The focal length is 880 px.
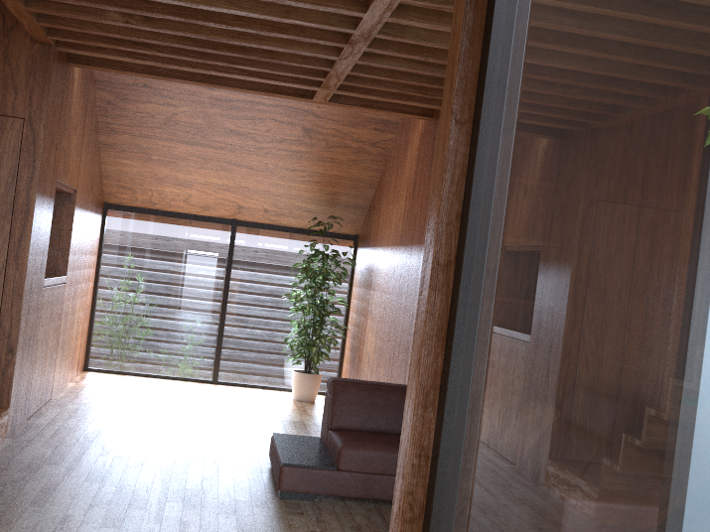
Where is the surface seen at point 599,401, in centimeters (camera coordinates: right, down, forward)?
(36, 20, 130)

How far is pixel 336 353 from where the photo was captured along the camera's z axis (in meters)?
8.44

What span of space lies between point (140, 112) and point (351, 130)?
168cm

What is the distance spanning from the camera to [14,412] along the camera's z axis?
5228 mm

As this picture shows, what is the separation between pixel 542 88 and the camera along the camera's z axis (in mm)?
1703

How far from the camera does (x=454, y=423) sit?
2005 mm

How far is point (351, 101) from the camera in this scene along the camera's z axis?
19.1 ft

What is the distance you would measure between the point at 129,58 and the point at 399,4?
2.10 meters

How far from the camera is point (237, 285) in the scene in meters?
8.28

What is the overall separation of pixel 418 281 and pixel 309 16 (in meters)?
2.24

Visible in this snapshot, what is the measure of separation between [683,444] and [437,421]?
1.02 m

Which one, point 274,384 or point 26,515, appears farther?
point 274,384

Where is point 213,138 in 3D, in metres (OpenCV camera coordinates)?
(-1.16, -1.05, 7.23)

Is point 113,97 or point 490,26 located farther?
point 113,97

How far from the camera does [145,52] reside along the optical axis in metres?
4.97

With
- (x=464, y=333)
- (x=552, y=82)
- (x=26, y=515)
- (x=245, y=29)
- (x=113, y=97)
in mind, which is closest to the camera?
(x=552, y=82)

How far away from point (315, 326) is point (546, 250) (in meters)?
6.26

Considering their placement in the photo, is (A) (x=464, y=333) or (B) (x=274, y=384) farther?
(B) (x=274, y=384)

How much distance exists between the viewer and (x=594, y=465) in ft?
4.22

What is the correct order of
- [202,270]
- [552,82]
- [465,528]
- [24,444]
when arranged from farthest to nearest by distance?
[202,270], [24,444], [465,528], [552,82]

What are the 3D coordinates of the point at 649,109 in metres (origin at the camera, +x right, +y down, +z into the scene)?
(0.42, -0.22, 1.25)

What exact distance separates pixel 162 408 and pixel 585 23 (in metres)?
5.65

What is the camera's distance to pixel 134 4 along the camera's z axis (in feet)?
13.5
